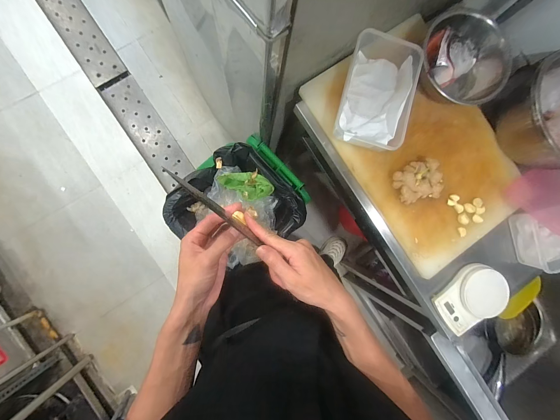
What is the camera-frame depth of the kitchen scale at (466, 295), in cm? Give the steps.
Edge pixels: (441, 317), (503, 276)
Physical size parallel to the image plane ≈ 19.7 cm
Size in the image = √((503 - 441)² + (317 - 276)²) = 74 px
Focal length ≈ 250 px
Depth = focal length · physical size / size in the image = 250 · 19.7 / 74 = 66.6 cm
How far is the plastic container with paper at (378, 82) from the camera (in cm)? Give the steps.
Edge pixels: (392, 35), (364, 147)
Physical size parallel to the image plane ≈ 28.2 cm
Size in the image = √((392 - 364)² + (147 - 35)²) = 115 px
Depth = focal length · physical size / size in the image = 250 · 28.2 / 115 = 61.3 cm
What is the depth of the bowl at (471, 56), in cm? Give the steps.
Edge pixels: (464, 7), (464, 104)
Physical size parallel to the image plane ≈ 24.9 cm
Size in the image = 104 - 7 = 97 px
Depth = focal length · physical size / size in the image = 250 · 24.9 / 97 = 64.2 cm
